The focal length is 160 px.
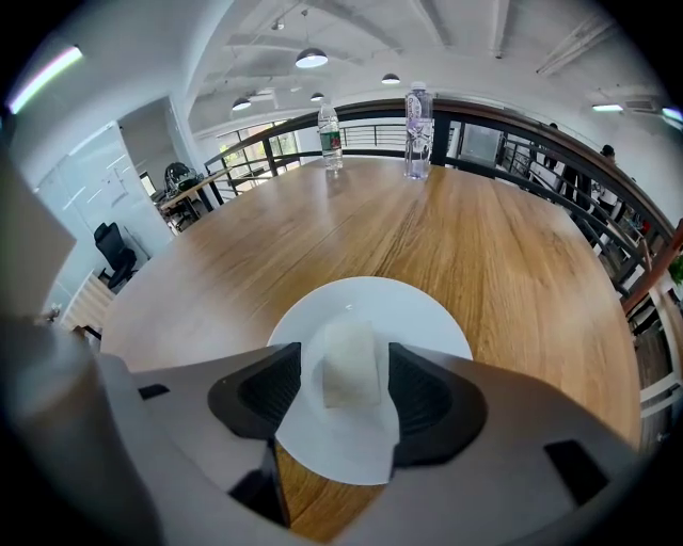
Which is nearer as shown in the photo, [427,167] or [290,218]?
[290,218]

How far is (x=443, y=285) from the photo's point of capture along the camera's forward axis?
13.9 cm

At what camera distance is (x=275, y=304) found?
0.150 meters

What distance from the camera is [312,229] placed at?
0.234 meters

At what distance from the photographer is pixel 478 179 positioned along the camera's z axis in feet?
1.129

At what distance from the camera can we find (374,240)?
19.8 centimetres

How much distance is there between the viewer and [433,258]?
16.4 centimetres

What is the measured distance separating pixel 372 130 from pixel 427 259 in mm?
6543

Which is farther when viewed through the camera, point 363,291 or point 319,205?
point 319,205

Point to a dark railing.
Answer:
(534, 124)

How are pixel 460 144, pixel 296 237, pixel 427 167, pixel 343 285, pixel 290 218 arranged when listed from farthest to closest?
1. pixel 460 144
2. pixel 427 167
3. pixel 290 218
4. pixel 296 237
5. pixel 343 285

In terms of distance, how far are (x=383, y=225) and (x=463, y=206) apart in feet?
0.546

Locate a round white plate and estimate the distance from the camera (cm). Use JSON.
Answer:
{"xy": [422, 321], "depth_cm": 11.2}

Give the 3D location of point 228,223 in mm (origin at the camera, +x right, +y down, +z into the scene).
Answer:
(-255, -97, 307)

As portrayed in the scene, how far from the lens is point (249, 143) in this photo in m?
1.121

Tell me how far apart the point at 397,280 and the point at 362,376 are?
8.3cm

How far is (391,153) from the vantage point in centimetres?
63.6

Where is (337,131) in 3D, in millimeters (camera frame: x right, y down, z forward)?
(-19, -406, 400)

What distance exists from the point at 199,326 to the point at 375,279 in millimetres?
198
